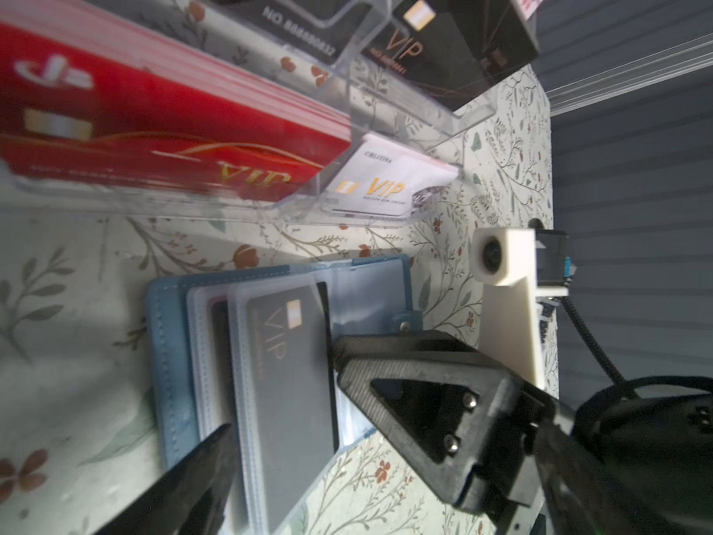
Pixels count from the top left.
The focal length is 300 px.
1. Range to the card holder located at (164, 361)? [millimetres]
Depth: 111 mm.
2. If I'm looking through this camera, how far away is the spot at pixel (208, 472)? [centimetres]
Depth: 8.4 cm.
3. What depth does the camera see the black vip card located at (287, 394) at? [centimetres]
About 13.3 cm from the camera.
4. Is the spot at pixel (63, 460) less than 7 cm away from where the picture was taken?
No
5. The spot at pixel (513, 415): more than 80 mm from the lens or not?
Yes
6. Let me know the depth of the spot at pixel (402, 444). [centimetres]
About 14.0 cm from the camera.
